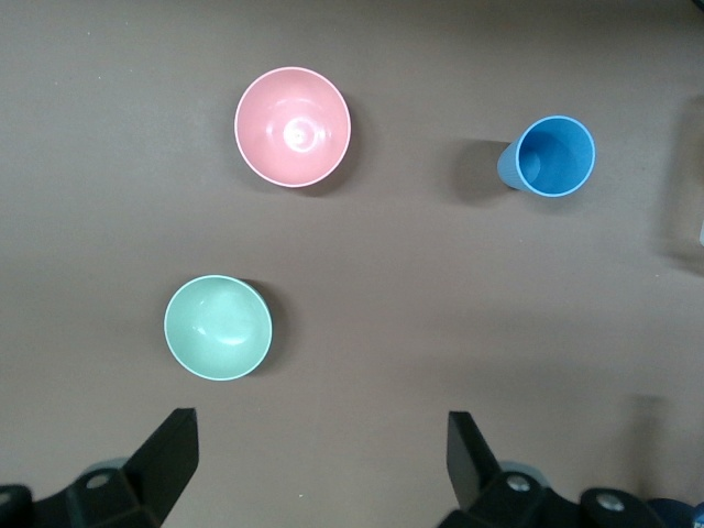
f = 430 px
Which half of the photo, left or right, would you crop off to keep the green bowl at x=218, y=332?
Right.
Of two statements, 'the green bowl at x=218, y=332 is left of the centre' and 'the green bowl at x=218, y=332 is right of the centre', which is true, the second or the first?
The first.
